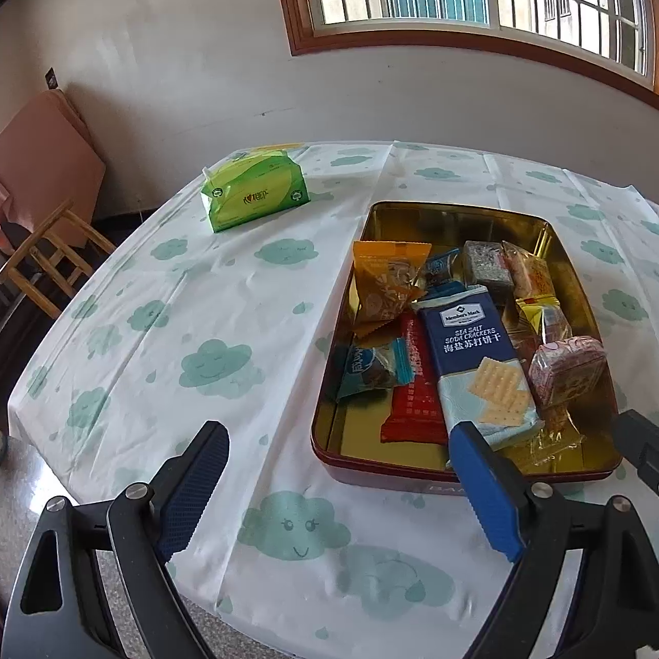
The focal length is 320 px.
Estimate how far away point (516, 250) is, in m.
0.241
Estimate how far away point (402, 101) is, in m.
0.922
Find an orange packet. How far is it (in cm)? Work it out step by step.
Position in the image: (387, 285)
Edges: (392, 241), (392, 320)
Apparent size = 320 - 241 = 79 px
Physical size ≈ 5.9 cm
Depth = focal length · physical size / apparent size = 320 · 5.9 / 79 = 23.9 cm
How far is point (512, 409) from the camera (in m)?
0.158
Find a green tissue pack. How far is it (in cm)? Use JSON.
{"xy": [253, 195], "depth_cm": 36.0}
